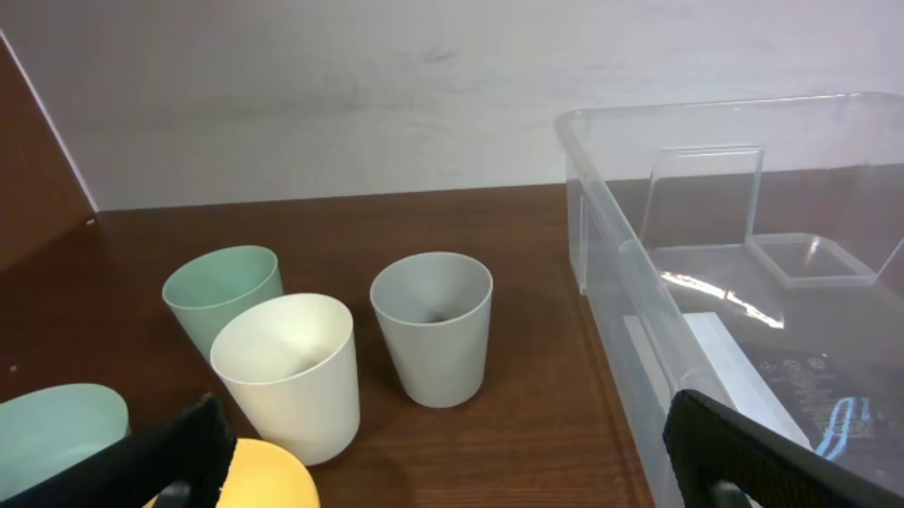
<question>If the photo were rotated a quarter turn counterclockwise, would the container near (x=736, y=196) end up nearer the top or bottom?</question>
<answer>top</answer>
<question>Scanning the photo from top to bottom, which of the teal cup near (x=228, y=281) or the white cup near (x=284, y=364) would you reach last?</question>
<answer>the white cup</answer>
